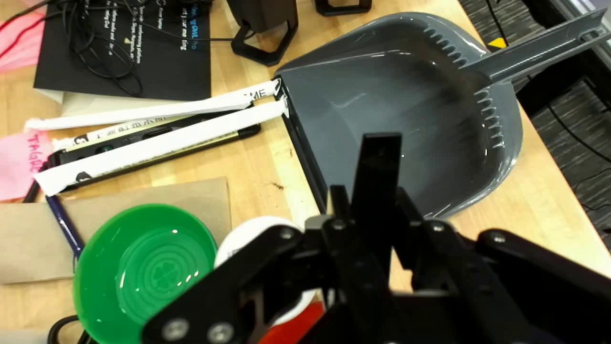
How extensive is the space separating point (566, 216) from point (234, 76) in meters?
0.392

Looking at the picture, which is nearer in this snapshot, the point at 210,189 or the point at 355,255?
the point at 355,255

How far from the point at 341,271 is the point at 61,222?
0.359 metres

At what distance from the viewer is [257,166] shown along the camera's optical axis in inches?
14.96

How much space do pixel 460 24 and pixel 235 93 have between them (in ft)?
0.956

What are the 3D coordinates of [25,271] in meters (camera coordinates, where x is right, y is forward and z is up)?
(-0.262, 0.327, -0.093)

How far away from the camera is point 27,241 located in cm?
33.6

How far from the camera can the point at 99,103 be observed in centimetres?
38.7

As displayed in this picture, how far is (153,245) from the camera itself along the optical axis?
1.115 ft

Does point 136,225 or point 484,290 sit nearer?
point 484,290

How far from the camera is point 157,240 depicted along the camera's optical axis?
341 millimetres

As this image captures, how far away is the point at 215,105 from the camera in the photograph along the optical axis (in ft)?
1.191

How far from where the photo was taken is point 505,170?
29.9 centimetres

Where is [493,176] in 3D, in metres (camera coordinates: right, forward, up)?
(0.161, 0.302, -0.004)

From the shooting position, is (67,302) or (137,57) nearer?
(67,302)

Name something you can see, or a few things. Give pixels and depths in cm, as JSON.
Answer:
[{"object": "green bowl", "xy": [143, 274], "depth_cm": 33.1}, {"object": "grey dustpan", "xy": [382, 114], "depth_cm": 38.8}]

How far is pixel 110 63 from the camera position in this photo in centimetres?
37.5

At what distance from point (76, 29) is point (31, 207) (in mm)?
191
